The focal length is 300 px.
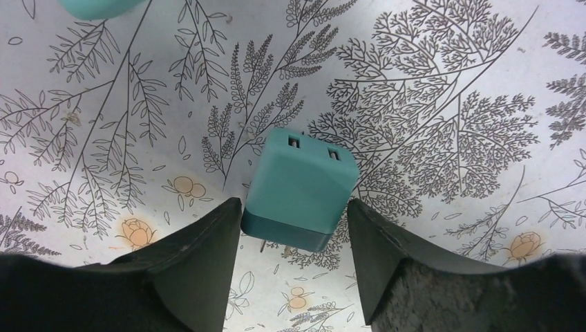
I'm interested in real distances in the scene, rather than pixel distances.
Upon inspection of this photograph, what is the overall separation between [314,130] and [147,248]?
0.083 m

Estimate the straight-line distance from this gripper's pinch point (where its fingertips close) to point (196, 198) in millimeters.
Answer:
51

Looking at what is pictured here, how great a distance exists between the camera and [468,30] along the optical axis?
118 mm

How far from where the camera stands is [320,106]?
13.2 centimetres

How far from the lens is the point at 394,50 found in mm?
121

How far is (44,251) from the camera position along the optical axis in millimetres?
171

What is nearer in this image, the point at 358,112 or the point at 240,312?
the point at 358,112

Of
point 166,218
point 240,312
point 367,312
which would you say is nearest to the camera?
point 367,312

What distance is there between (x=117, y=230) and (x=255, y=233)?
88 millimetres

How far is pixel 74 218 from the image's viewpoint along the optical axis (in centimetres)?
16.0

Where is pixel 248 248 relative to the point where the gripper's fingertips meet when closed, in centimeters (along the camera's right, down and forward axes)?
(-2.6, 2.7, 2.2)

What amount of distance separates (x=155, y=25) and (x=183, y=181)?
0.071 m

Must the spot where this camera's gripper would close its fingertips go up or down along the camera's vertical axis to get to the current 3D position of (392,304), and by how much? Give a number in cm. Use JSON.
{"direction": "down", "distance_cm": 1.9}

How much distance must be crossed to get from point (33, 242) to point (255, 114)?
15.1cm

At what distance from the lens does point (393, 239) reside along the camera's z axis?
0.092m

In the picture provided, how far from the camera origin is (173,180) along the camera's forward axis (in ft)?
0.490

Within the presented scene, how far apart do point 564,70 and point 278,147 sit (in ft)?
0.411

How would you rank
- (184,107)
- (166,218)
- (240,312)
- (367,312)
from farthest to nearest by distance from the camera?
(240,312), (166,218), (184,107), (367,312)

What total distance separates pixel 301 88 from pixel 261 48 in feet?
0.075

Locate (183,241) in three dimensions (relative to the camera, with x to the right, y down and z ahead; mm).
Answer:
(-34, 22, 91)

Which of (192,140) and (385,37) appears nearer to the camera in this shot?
(385,37)

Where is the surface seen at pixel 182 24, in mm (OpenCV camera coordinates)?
(-45, -57, 116)

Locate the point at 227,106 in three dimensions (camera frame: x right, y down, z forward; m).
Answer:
(-0.030, -0.028, 0.132)

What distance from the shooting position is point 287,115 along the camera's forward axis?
13.4cm

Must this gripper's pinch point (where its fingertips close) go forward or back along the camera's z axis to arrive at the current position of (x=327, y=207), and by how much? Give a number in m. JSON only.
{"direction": "back", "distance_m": 0.024}

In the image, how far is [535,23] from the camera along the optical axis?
0.117 meters
